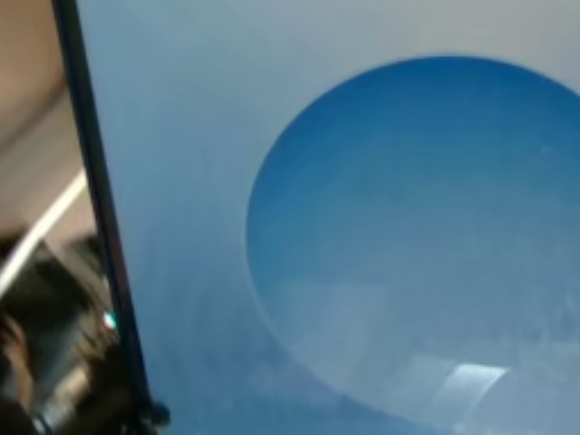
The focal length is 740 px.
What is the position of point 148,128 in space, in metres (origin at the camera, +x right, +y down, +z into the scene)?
(-0.014, -0.009, 0.080)

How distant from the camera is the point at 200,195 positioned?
0.268 feet

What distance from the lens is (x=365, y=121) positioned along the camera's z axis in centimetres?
7.5

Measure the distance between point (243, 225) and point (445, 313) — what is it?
0.024 meters

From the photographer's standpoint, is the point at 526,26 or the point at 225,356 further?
the point at 225,356

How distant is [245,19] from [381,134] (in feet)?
0.057

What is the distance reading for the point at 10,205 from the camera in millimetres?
620

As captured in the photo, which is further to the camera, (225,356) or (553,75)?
(225,356)

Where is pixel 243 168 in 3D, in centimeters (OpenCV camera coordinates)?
(-0.4, -0.5, 7.9)

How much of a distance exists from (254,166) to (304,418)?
3.2 centimetres

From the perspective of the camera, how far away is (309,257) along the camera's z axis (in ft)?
0.270

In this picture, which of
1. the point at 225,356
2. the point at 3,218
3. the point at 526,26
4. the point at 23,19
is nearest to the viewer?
the point at 526,26

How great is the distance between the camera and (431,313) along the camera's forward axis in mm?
83

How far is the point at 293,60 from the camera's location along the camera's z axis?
7.4cm

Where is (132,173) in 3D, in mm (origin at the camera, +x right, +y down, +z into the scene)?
(-16, -5, 82)

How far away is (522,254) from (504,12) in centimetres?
2.6

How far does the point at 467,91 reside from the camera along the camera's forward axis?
0.071m

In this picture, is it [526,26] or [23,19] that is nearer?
[526,26]

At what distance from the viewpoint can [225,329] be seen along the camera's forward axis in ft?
0.290

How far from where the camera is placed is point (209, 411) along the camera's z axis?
0.094 meters

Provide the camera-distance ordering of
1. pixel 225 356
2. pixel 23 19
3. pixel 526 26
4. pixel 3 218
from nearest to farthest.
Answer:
pixel 526 26
pixel 225 356
pixel 23 19
pixel 3 218

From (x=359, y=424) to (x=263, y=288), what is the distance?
0.070 feet
